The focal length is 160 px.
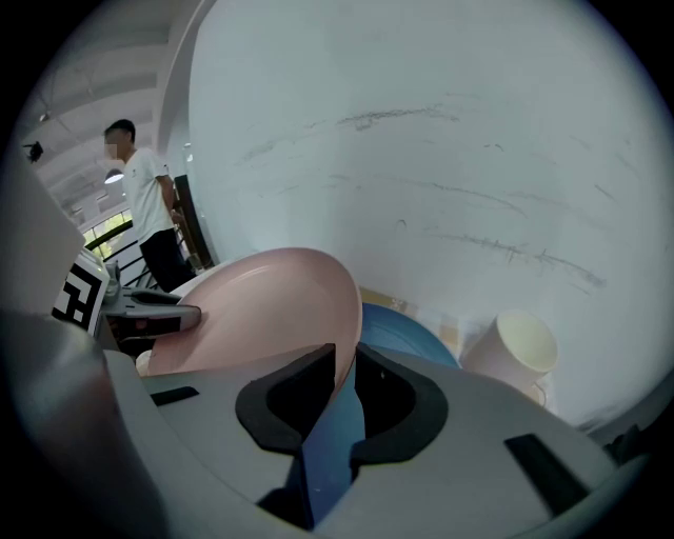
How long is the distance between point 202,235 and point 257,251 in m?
1.771

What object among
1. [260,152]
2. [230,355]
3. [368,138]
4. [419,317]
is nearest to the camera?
[230,355]

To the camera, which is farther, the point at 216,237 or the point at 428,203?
the point at 216,237

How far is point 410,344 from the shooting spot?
0.560 feet

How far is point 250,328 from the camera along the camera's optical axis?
6.15 inches

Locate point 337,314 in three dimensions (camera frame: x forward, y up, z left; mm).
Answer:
(150, -46, 5)

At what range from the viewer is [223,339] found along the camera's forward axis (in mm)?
148

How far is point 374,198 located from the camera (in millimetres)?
222

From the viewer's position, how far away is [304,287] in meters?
0.179

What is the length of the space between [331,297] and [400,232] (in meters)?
0.142

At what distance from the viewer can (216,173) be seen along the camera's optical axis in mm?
445

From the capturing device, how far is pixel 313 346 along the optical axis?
0.141 metres

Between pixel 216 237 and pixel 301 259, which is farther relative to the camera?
pixel 216 237

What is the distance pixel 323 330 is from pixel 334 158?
246mm

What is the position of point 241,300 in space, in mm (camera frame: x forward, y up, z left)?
(181, -43, 129)

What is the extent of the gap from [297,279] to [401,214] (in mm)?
167

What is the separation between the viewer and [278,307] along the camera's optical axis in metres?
0.170

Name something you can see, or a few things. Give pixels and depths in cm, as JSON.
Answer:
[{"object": "pink plate", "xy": [263, 304], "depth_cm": 17.5}, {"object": "blue plate", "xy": [405, 337], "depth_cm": 17.7}]
